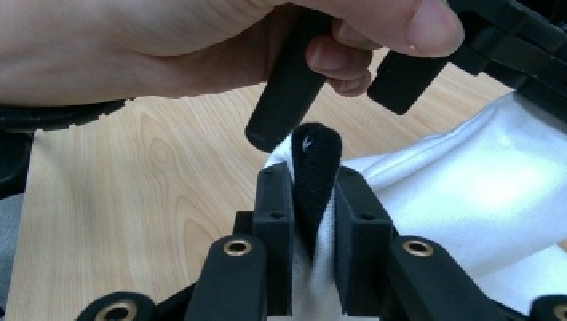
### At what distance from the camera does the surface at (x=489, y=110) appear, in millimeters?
~115 millimeters

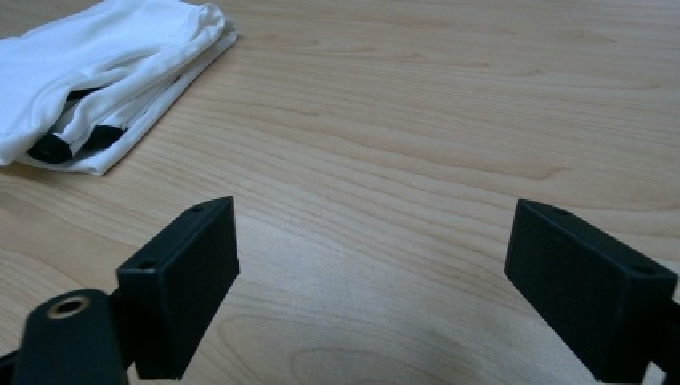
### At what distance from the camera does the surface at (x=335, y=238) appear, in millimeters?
~148 millimeters

